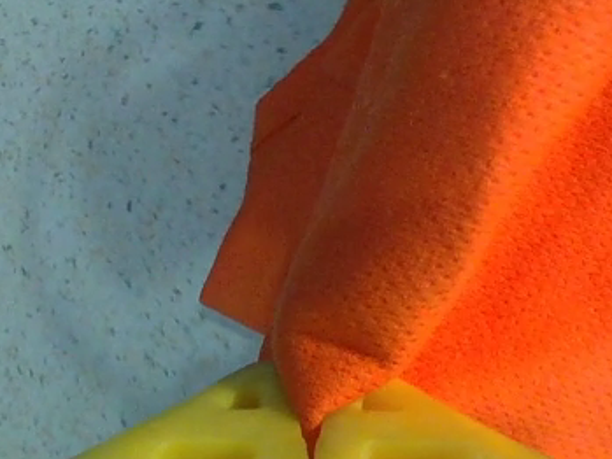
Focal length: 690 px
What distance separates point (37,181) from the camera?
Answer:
10.9 inches.
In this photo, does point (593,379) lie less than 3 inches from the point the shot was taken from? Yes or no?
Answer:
No.
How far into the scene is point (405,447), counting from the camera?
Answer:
2.9 inches.
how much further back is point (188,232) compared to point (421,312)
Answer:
6.3 inches.
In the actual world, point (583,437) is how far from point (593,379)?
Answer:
0.5 inches.
